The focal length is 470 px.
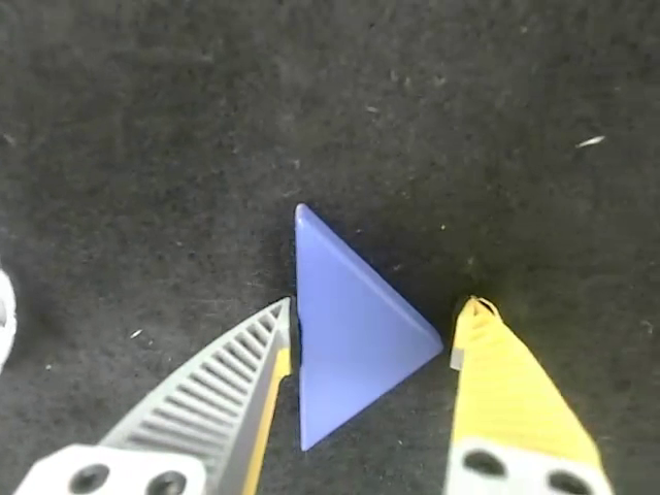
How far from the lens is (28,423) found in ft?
0.43

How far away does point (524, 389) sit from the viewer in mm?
91

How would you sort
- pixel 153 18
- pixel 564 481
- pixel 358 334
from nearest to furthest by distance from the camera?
pixel 564 481 < pixel 153 18 < pixel 358 334

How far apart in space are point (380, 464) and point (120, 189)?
0.336 feet

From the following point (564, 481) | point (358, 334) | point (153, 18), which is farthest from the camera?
point (358, 334)

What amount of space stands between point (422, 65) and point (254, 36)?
3.3 cm

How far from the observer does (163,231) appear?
108mm

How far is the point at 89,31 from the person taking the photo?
91 millimetres

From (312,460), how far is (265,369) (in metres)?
0.05

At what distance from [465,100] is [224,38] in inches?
1.96

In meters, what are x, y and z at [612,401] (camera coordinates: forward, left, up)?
(0.126, -0.078, -0.043)

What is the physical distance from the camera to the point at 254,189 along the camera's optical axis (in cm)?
10.3

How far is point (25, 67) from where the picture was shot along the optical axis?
0.309 ft

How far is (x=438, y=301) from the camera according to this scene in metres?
0.11

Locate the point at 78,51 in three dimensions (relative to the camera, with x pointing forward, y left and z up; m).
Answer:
(0.093, 0.047, 0.038)

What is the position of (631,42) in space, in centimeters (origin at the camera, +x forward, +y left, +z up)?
(9.1, -6.1, 3.9)

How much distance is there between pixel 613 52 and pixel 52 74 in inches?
4.39

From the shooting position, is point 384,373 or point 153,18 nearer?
point 153,18

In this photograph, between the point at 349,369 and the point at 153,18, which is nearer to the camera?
the point at 153,18

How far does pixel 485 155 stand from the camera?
10.0 centimetres

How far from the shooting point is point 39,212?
106 millimetres

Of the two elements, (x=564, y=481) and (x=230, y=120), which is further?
(x=230, y=120)

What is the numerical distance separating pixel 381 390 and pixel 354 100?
2.78 inches
